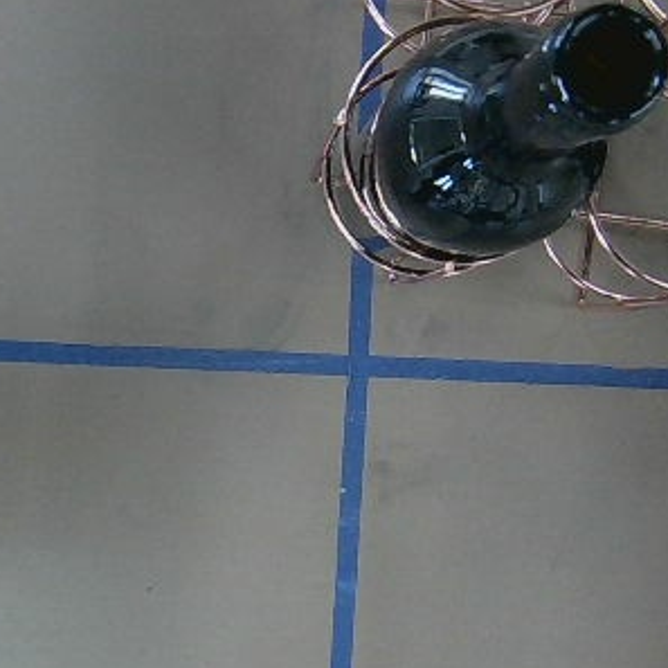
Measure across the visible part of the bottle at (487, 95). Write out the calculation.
Actual size ~ 6.6 cm
Endpoints: (422, 49), (599, 176)
Apparent size = sqrt((599 - 422)**2 + (176 - 49)**2) = 218 px
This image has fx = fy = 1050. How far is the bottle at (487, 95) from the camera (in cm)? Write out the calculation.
Depth = focal length * actual size / apparent size = 1050 * 6.6 / 218 = 31.8 cm
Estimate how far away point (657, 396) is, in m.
0.487
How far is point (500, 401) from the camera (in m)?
0.487
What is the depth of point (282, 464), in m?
0.488
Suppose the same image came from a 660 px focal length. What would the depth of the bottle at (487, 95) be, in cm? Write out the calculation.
Depth = focal length * actual size / apparent size = 660 * 6.6 / 218 = 20.0 cm
